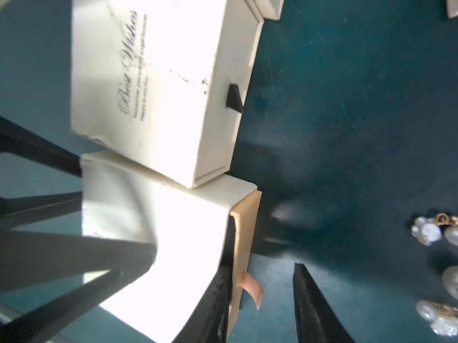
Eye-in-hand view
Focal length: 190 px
The forward offset of the box at [161, 54] from the gripper's fingertips along the tool axis is 1.1 inches.
In this image, the box at [161, 54] sits on the gripper's left.
